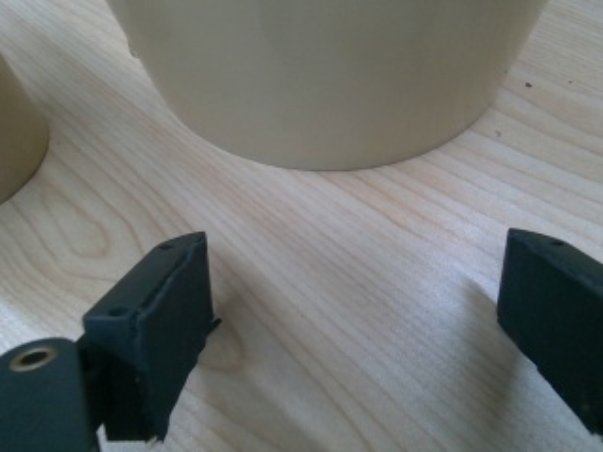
Q1. In this picture, how far from the camera is the beige container at column 326, row 78?
A1. 9.4 centimeters

Q2. Looking at this photo, what's the depth of the spot at pixel column 596, row 147?
A2. 12.8 centimeters

Q3. hey which is further back, the spot at pixel column 114, row 66 or the spot at pixel column 455, row 19
A3. the spot at pixel column 114, row 66

Q4. What distance is the spot at pixel column 0, row 200 from the camera at?
A4. 12.6 centimeters

Q5. Check whether the spot at pixel column 155, row 415 lies at a greater depth than the spot at pixel column 276, row 95. (yes/no)
A5. no

